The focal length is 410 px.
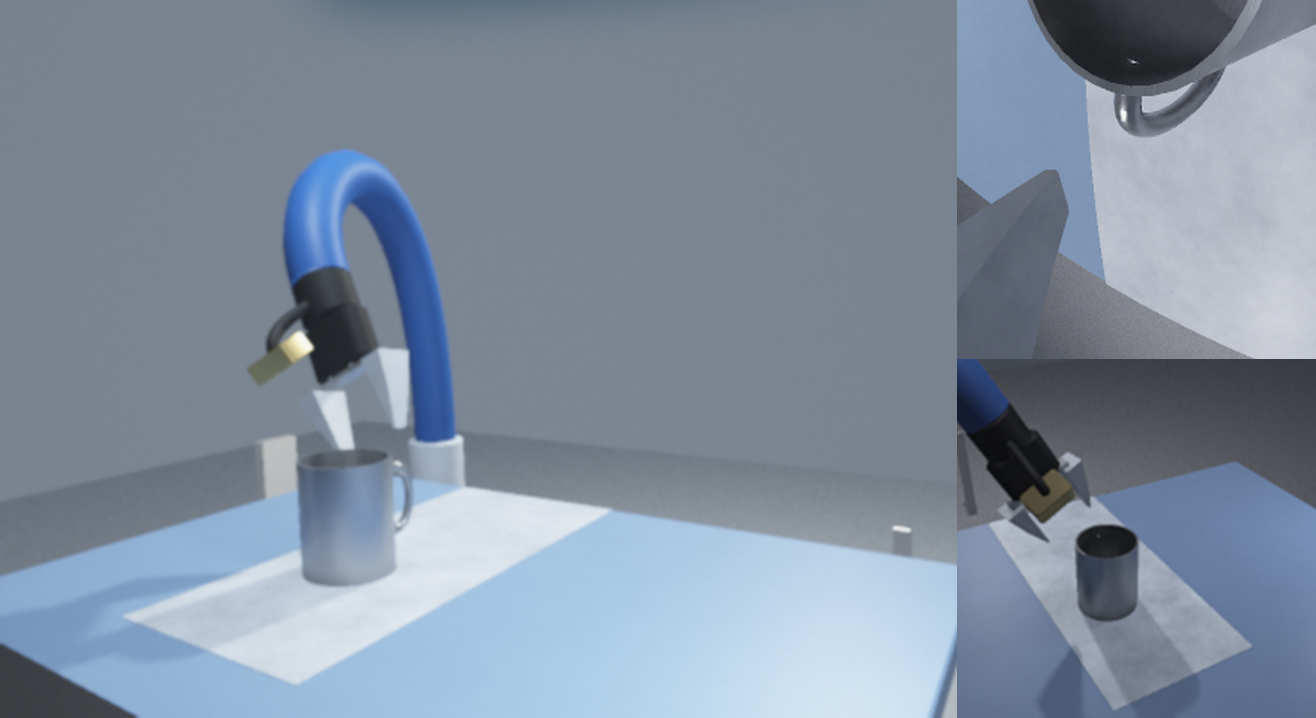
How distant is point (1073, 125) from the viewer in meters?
0.32

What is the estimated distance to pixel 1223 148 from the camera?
23.8cm

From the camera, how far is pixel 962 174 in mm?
539

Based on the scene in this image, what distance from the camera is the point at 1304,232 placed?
0.747 ft

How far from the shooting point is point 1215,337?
0.33m

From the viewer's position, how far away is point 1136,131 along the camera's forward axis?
0.493ft
